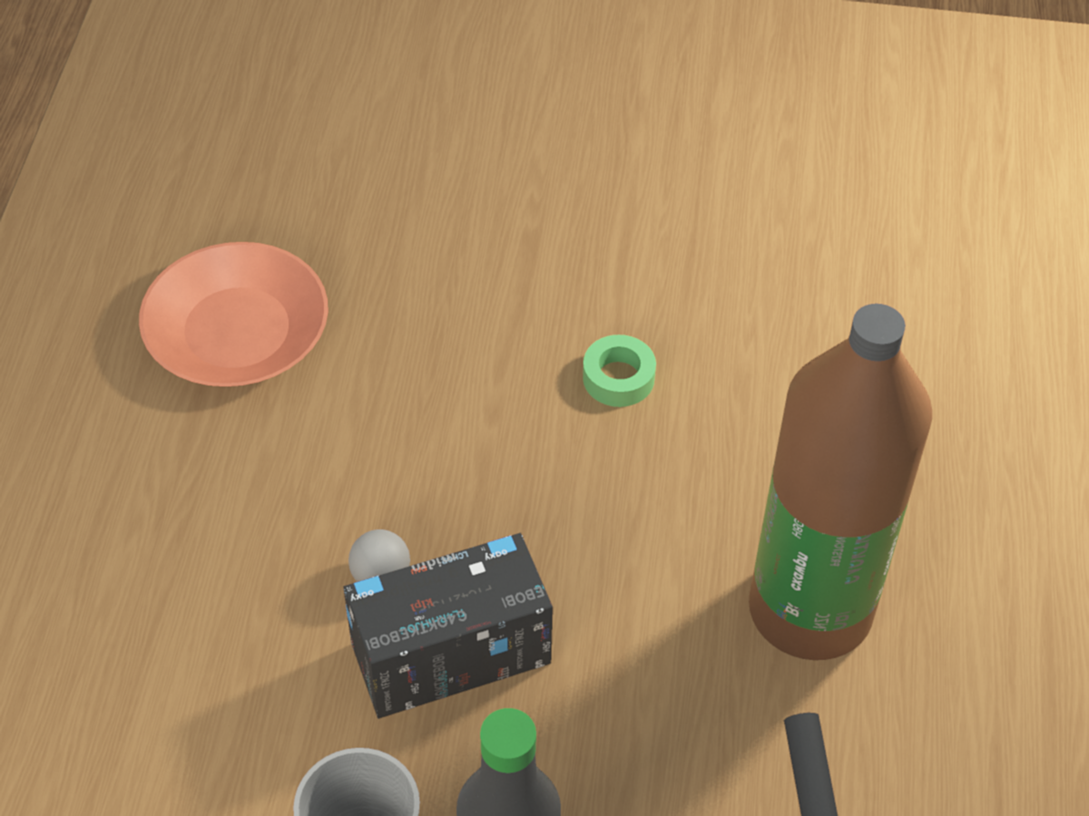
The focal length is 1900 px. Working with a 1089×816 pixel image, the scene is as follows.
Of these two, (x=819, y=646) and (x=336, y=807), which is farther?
(x=819, y=646)

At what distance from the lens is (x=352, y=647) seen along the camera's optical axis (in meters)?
1.31

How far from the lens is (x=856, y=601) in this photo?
4.106 ft

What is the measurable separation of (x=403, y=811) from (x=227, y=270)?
515 millimetres

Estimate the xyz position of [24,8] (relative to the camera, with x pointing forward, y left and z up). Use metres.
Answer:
(2.770, 0.758, 0.583)

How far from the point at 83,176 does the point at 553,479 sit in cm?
49.2

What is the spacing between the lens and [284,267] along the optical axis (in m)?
1.49

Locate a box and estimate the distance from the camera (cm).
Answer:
[449,625], 123.2 cm

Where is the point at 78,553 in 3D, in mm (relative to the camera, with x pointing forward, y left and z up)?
(1352, 332, -104)

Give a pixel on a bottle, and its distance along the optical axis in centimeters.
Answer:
[839,490], 114.5 centimeters

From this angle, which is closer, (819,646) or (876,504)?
(876,504)

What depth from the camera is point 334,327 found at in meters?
1.48

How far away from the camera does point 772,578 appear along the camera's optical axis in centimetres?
126.1

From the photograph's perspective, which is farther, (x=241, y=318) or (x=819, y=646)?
(x=241, y=318)

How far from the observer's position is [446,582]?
4.106 feet

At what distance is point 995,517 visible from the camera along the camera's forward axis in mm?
1380

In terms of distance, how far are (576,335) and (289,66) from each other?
38.8 cm

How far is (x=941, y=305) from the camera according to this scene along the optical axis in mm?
1501

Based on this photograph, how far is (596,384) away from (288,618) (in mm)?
291
